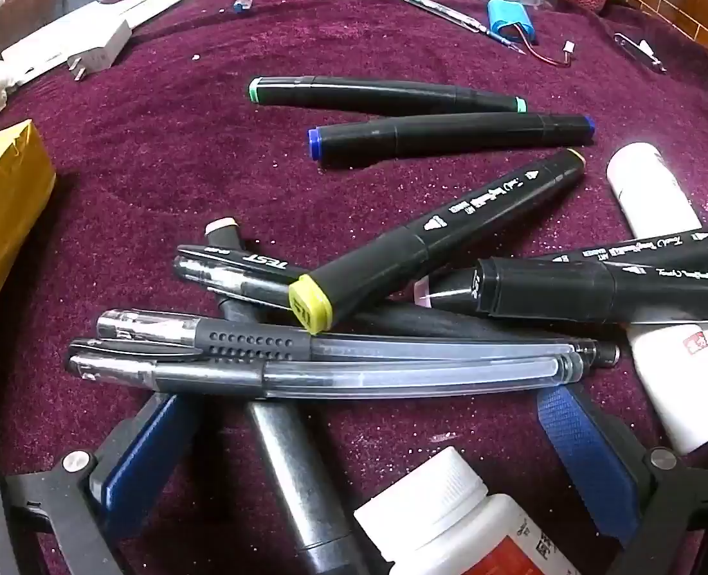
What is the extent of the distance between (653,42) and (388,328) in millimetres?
394

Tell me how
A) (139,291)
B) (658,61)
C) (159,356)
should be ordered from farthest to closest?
(658,61) > (139,291) > (159,356)

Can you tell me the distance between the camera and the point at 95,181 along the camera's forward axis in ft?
0.57

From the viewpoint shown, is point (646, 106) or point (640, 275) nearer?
point (640, 275)

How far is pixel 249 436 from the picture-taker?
0.11m

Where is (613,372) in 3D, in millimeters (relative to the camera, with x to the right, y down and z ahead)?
(87, 30, 112)

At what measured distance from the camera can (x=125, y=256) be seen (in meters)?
0.14

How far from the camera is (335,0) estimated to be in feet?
0.95

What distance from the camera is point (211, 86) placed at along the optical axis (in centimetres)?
21.6

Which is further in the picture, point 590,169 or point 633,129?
point 633,129

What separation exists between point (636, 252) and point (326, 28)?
0.27 m

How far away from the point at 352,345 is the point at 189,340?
42 millimetres

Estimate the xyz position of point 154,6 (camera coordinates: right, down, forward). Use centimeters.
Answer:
(-25.0, -33.7, 34.8)

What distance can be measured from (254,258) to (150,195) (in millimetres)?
93

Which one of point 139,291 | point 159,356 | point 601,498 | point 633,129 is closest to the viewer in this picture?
point 601,498

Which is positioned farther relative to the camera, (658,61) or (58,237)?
(658,61)

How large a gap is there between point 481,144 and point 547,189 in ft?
0.15

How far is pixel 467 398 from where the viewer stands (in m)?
0.11

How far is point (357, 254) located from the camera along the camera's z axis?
101 mm

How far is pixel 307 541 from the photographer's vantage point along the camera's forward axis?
8.0 centimetres

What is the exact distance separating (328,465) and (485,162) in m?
0.14

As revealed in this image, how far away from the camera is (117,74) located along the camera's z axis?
0.25 metres

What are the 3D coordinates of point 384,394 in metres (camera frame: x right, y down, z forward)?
(0.007, 0.026, 0.095)
